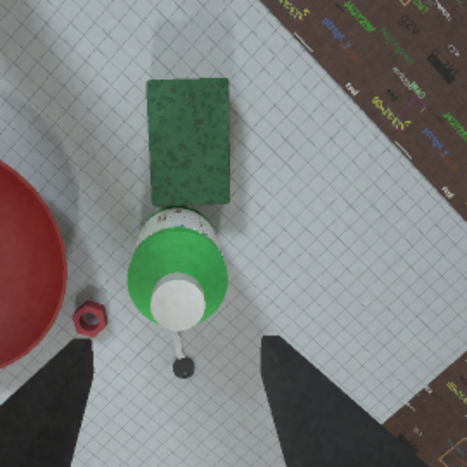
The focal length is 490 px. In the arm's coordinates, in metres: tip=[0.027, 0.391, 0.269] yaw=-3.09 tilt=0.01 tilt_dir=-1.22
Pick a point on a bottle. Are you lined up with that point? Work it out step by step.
Bottle: at (179, 268)
Spot straight below the gripper: (176, 204)
Offset right in the image ~ 0.001 m
Offset up in the image ~ -0.017 m
Image right, in the arm's axes = (cos(yaw), sin(yaw)) = (cos(-3.09), sin(-3.09)) = (-0.999, -0.052)
Image up, in the arm's axes = (-sin(yaw), cos(yaw)) = (0.052, -0.999)
Move = offset right * image right + offset up * image up = 0.001 * (-0.999, -0.052) + (-0.017) * (0.052, -0.999) = (-0.002, 0.017) m
Goal = tip + move = (0.027, 0.391) + (-0.002, 0.017) = (0.025, 0.408) m
Distance to move = sqrt((-0.002)**2 + 0.017**2) = 0.017 m
Lined up (within 0.02 m)? 0.017 < 0.02, so yes
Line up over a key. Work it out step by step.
Key: at (182, 360)
Spot straight below the gripper: (176, 204)
Offset right in the image ~ 0.003 m
Offset up in the image ~ -0.137 m
Image right, in the arm's axes = (cos(yaw), sin(yaw)) = (cos(-3.09), sin(-3.09)) = (-0.999, -0.052)
Image up, in the arm's axes = (-sin(yaw), cos(yaw)) = (0.052, -0.999)
Move = offset right * image right + offset up * image up = 0.003 * (-0.999, -0.052) + (-0.137) * (0.052, -0.999) = (-0.010, 0.137) m
Goal = tip + move = (0.027, 0.391) + (-0.010, 0.137) = (0.017, 0.528) m
Distance to move = sqrt((-0.010)**2 + 0.137**2) = 0.137 m
Lined up before moving (within 0.02 m)? 0.137 >= 0.02, so no
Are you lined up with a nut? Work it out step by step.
Nut: at (83, 324)
Spot straight below the gripper: (176, 204)
Offset right in the image ~ -0.080 m
Offset up in the image ~ -0.101 m
Image right, in the arm's axes = (cos(yaw), sin(yaw)) = (cos(-3.09), sin(-3.09)) = (-0.999, -0.052)
Image up, in the arm's axes = (-sin(yaw), cos(yaw)) = (0.052, -0.999)
Move = offset right * image right + offset up * image up = -0.080 * (-0.999, -0.052) + (-0.101) * (0.052, -0.999) = (0.075, 0.105) m
Goal = tip + move = (0.027, 0.391) + (0.075, 0.105) = (0.102, 0.496) m
Distance to move = sqrt(0.075**2 + 0.105**2) = 0.129 m
Lined up (within 0.02 m)? 0.129 >= 0.02, so no
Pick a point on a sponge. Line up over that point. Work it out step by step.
Sponge: at (189, 140)
Spot straight below the gripper: (176, 204)
Offset right in the image ~ 0.010 m
Offset up in the image ~ 0.053 m
Image right, in the arm's axes = (cos(yaw), sin(yaw)) = (cos(-3.09), sin(-3.09)) = (-0.999, -0.052)
Image up, in the arm's axes = (-sin(yaw), cos(yaw)) = (0.052, -0.999)
Move = offset right * image right + offset up * image up = 0.010 * (-0.999, -0.052) + 0.053 * (0.052, -0.999) = (-0.007, -0.053) m
Goal = tip + move = (0.027, 0.391) + (-0.007, -0.053) = (0.020, 0.338) m
Distance to move = sqrt((-0.007)**2 + (-0.053)**2) = 0.053 m
Lined up before moving (within 0.02 m)? 0.053 >= 0.02, so no
